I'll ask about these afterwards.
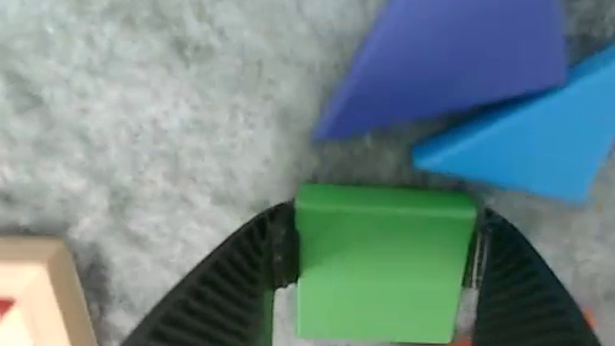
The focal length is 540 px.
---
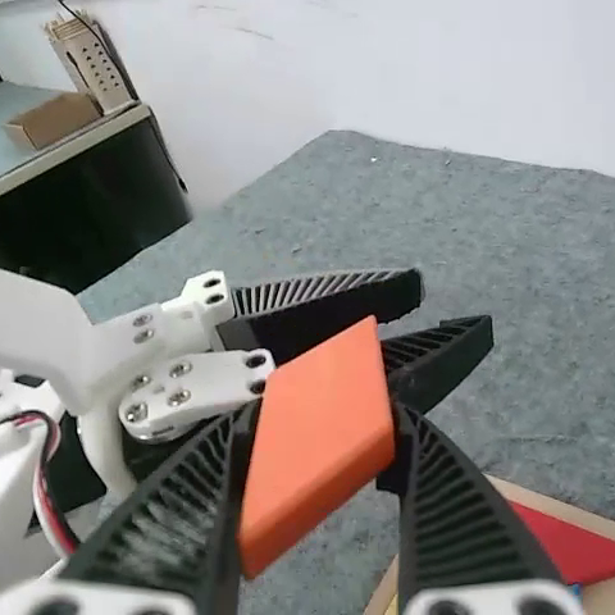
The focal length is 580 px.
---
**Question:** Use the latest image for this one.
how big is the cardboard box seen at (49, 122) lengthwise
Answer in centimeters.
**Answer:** About 20 cm.

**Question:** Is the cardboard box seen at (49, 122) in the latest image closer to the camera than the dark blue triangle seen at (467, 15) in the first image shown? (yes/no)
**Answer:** No.

